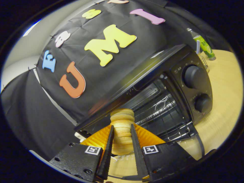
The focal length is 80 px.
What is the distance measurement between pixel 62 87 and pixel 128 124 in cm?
83.0

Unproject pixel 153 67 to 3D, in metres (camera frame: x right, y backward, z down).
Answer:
(0.036, -0.087, -0.033)

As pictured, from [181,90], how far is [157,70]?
0.046m

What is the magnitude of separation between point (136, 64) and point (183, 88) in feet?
1.464

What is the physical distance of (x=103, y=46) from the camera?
0.525 metres

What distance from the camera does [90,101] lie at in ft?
2.077

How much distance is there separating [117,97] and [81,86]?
0.614 meters

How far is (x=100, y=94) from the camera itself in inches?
23.53

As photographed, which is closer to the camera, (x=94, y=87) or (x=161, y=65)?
(x=161, y=65)

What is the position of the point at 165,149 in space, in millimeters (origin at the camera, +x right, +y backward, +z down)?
(41, -50, 62)

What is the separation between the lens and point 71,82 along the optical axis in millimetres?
646

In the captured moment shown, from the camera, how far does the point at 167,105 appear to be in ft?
0.694

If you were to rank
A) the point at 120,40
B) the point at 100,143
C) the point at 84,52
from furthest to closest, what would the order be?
the point at 84,52, the point at 120,40, the point at 100,143

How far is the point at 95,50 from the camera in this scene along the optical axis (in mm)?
545

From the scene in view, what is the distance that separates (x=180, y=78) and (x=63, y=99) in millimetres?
926

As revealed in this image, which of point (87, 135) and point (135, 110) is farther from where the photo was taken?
point (135, 110)

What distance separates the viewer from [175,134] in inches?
5.05

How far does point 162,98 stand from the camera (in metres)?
0.249

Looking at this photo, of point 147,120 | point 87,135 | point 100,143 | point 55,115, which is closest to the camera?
point 100,143

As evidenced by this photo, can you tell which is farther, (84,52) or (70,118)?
(70,118)

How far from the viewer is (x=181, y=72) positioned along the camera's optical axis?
79mm

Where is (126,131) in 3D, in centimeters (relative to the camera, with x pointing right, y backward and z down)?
(0.6, -12.0, 7.5)

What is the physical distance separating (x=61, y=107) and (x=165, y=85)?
3.296ft
